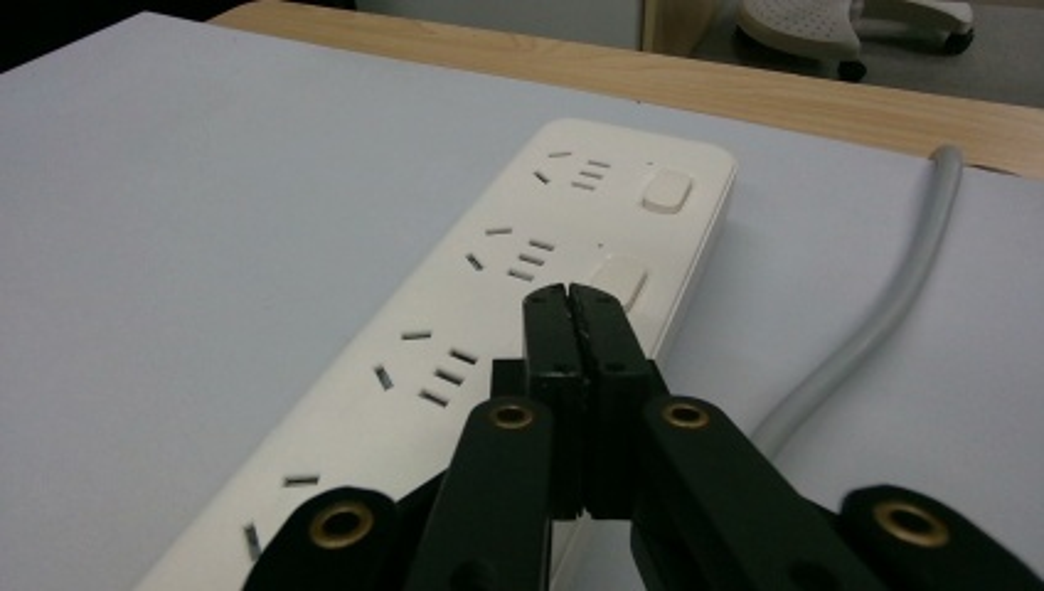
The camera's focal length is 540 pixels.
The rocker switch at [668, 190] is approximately 1.2 centimeters in width.
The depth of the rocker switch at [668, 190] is 15.9 centimeters.
